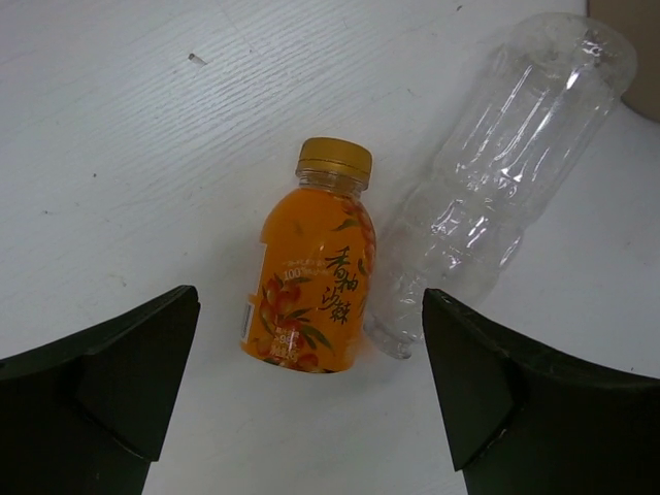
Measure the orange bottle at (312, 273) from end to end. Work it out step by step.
Actual span ≈ 11.4 cm
Endpoints: (295, 369), (337, 139)
Span in the image = √((337 − 295)² + (369 − 139)²) = 234 px
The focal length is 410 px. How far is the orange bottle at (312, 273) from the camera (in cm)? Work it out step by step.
Distance from the camera = focal length × actual span / span in the image = 410 × 11.4 / 234 = 20.0 cm
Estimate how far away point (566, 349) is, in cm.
29.0
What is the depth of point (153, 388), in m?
0.11
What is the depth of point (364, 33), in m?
0.23
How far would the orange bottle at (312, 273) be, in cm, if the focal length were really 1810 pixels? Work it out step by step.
Distance from the camera = focal length × actual span / span in the image = 1810 × 11.4 / 234 = 88.2 cm
